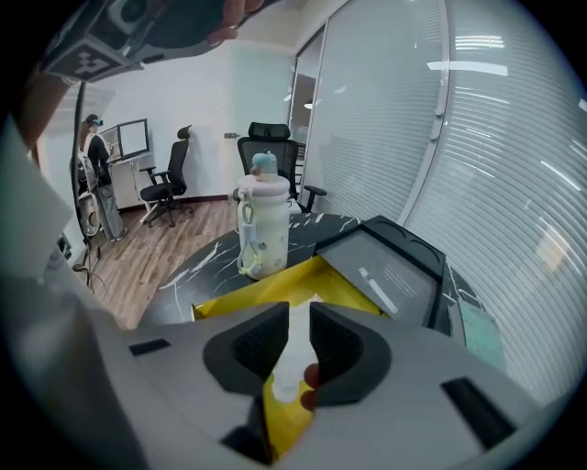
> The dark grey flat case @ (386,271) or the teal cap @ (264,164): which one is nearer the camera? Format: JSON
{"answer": "teal cap"}
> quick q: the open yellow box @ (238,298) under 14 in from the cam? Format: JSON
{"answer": true}
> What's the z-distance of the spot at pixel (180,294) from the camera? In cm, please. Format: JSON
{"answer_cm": 18.1}
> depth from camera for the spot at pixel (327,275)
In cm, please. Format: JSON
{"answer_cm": 25.7}
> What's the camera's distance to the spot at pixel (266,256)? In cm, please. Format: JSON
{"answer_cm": 19.5}
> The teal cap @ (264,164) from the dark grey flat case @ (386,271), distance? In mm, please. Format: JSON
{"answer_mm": 248}
